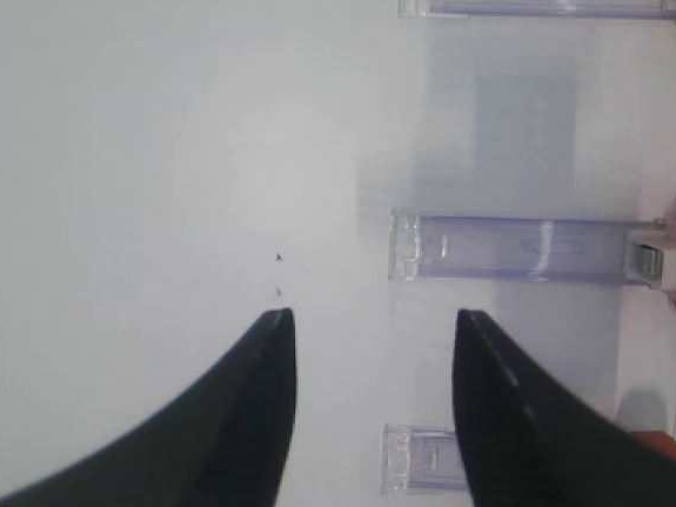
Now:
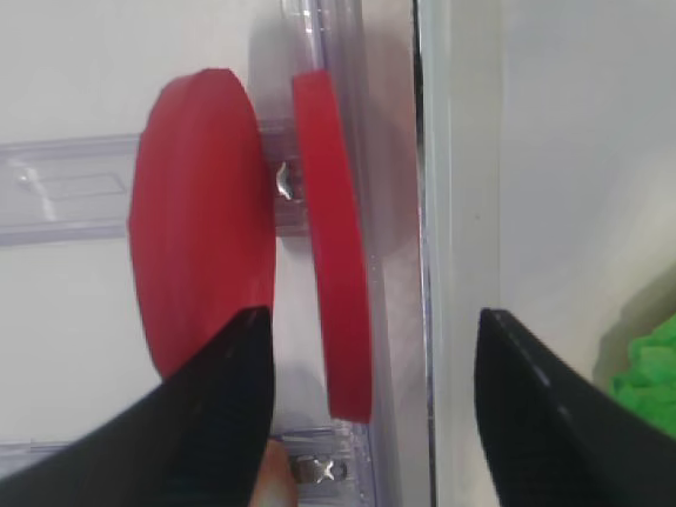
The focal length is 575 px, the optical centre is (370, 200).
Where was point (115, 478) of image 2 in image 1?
on the gripper
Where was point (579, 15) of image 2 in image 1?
out of view
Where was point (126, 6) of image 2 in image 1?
[623, 149]
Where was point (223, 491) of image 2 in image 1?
on the gripper
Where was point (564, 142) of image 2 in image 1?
out of view
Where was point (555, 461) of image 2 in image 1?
on the gripper
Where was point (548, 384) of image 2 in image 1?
on the gripper
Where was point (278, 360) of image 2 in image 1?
[645, 384]
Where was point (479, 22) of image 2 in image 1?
out of view
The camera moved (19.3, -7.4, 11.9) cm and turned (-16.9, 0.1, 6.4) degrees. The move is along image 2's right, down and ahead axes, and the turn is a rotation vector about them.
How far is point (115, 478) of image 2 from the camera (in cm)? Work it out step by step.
Same point in image 1: it moves with the camera, so can't triangulate
Depth by eye ~ 6.3 cm
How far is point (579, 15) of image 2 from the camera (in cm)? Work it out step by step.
Same point in image 1: out of view, so can't triangulate
Depth by eye ~ 16.2 cm
